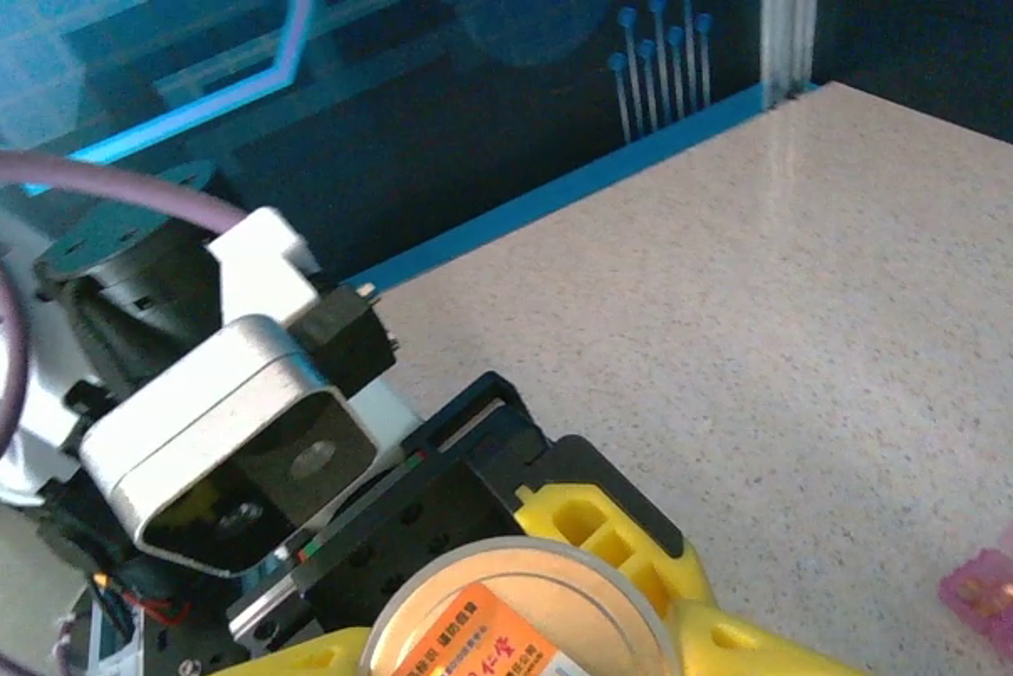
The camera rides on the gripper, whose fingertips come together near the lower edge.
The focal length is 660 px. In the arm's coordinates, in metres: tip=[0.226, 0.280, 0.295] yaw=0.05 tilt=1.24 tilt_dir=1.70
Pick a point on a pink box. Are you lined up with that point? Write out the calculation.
Pink box: pixel (1003, 587)
Spot straight below the gripper: (520, 653)
Error right in the image ≈ 0.188 m
Error up in the image ≈ 0.124 m
Image right, in the arm's axes = (cos(yaw), sin(yaw)) = (cos(0.05), sin(0.05)) = (0.999, 0.050)
Image up, in the arm's axes = (-sin(yaw), cos(yaw)) = (-0.050, 0.999)
Move = error right · image right + error up · image up = 0.188 · (0.999, 0.050) + 0.124 · (-0.050, 0.999) = (0.182, 0.133) m
Goal = tip + move = (0.226, 0.280) + (0.182, 0.133) = (0.408, 0.413) m
Length of the move = √(0.182² + 0.133²) = 0.225 m
Lined up (within 0.02 m)? 0.225 ≥ 0.02, so no
